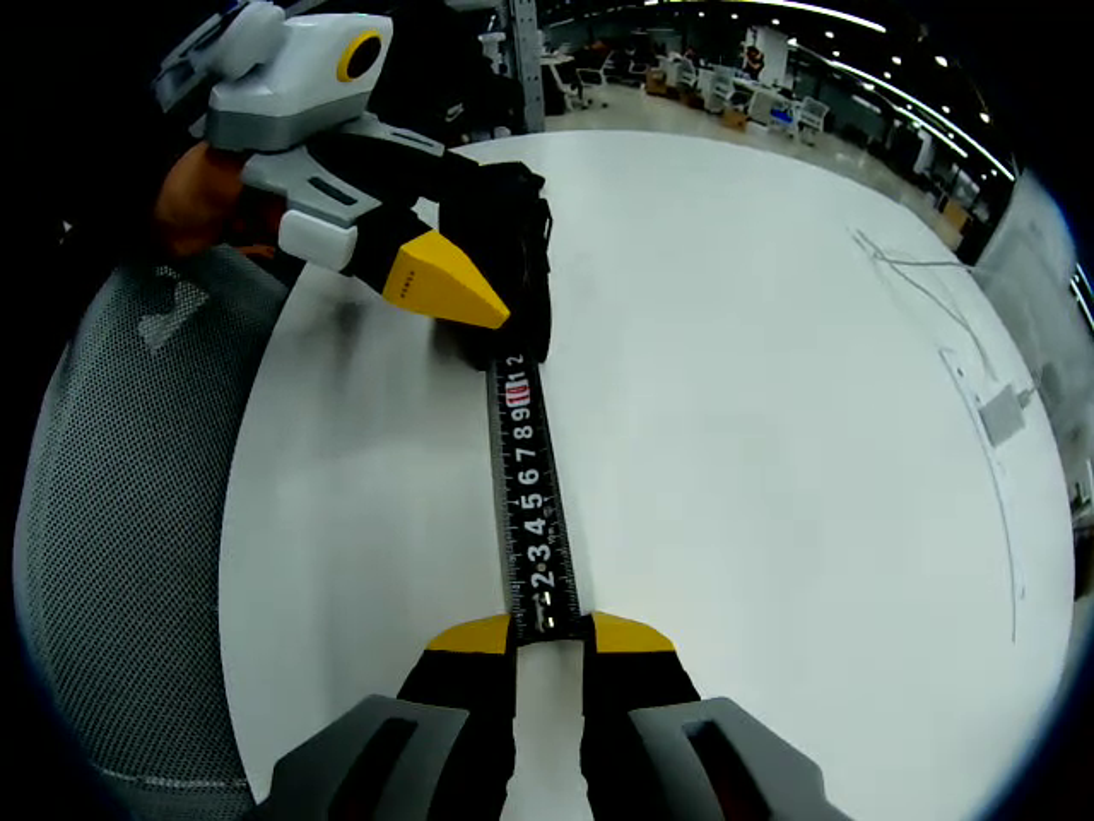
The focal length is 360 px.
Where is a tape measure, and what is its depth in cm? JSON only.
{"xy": [537, 563], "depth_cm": 11.3}
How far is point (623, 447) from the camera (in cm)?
15.1
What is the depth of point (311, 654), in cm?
11.7
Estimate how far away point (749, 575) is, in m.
0.123
